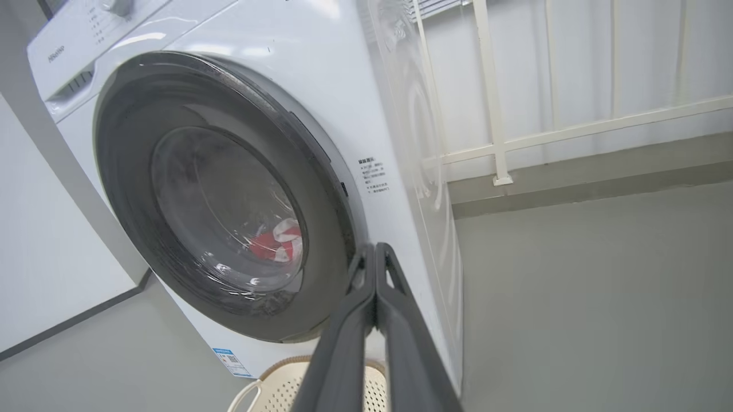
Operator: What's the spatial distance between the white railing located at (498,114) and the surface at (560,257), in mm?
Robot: 605
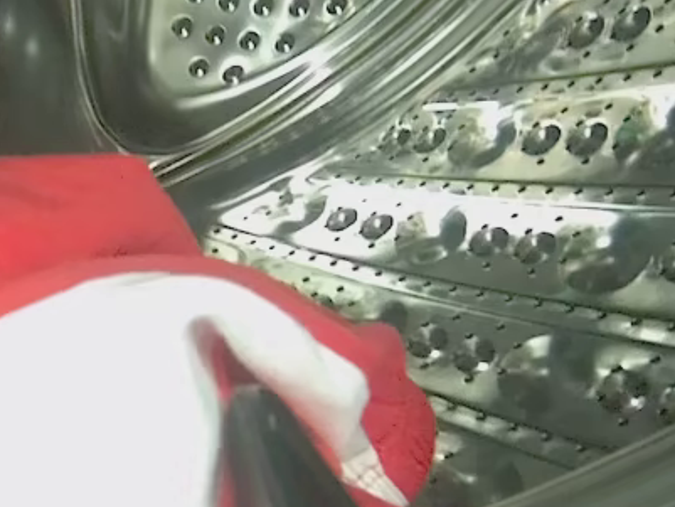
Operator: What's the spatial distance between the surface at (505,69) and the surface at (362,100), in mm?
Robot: 54
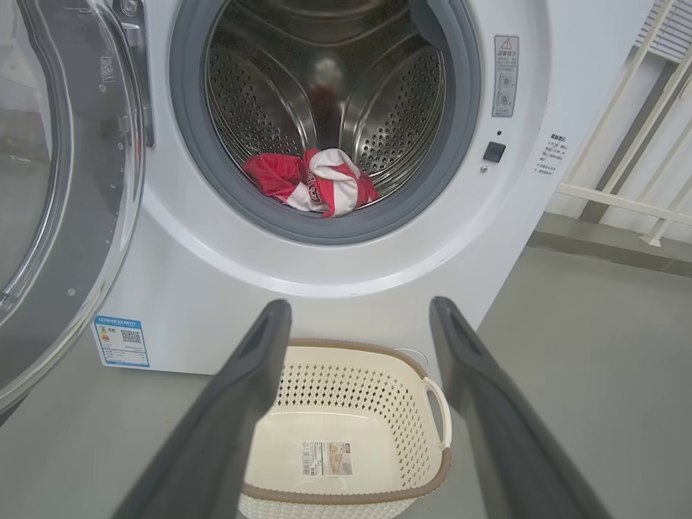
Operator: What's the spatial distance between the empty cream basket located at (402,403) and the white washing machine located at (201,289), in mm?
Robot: 358
